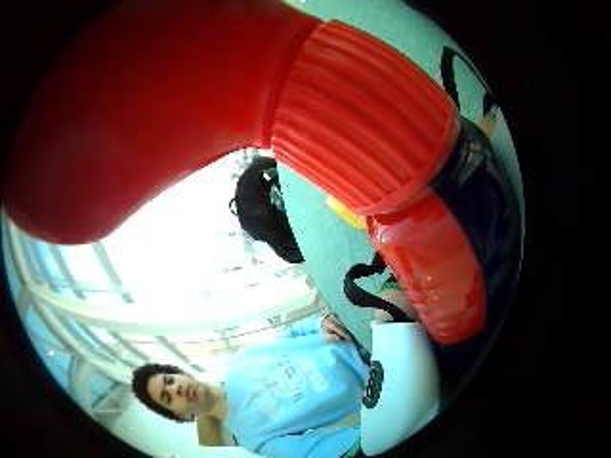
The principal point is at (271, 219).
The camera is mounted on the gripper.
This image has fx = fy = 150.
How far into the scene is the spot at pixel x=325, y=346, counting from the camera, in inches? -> 13.8 inches
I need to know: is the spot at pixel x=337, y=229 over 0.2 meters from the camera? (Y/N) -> Y
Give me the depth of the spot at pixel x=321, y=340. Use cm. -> 37.9 centimeters
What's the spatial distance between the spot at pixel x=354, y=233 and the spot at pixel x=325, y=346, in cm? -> 39.4 centimeters
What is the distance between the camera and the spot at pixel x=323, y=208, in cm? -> 29.8 centimeters
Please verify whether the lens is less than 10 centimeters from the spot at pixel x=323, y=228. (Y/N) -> N
